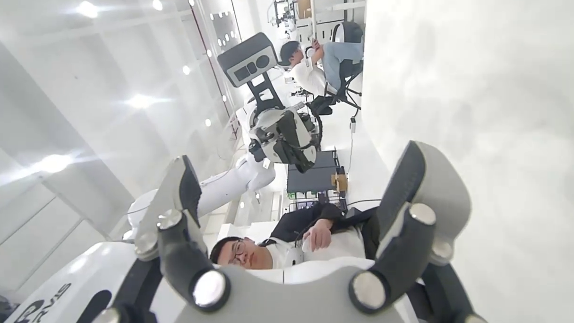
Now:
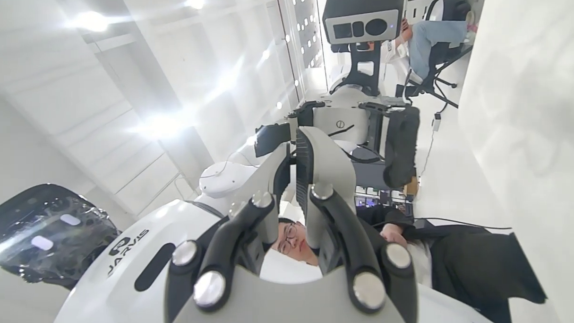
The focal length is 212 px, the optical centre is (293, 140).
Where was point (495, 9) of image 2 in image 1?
[371, 43]
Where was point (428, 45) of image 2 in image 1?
[337, 61]
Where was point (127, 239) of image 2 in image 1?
[40, 302]
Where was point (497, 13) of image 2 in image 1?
[373, 46]
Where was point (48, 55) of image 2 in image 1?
out of view
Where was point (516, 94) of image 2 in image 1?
[390, 102]
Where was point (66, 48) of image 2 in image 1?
out of view
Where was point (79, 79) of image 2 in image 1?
out of view
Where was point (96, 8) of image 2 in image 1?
out of view
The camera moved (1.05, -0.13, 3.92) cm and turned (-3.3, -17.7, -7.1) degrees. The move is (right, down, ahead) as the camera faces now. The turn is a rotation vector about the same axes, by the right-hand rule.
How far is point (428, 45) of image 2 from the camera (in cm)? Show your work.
Same point in image 1: (337, 61)
Lens distortion: small
Without the rotation = (337, 61) rotated by (3.3, 17.7, 7.1) degrees = (427, 46)
Shift in x = 427 - 428 = -1 px, too small to triangulate
Depth ≈ 204.5 cm
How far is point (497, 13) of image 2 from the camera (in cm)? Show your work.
Same point in image 1: (373, 46)
Lens distortion: small
Without the rotation = (373, 46) rotated by (3.3, 17.7, 7.1) degrees = (481, 27)
Shift in x = 481 - 497 = -16 px
Pixels from centre = 481 - 293 = 188 px
Depth = (focal length * move right - pixels from centre * move ahead) / shift = (212 * 1.05 - 188 * 3.92) / (-16) = (222.6 - 736.96) / (-16) = -514.36 / (-16) = 32.1 cm
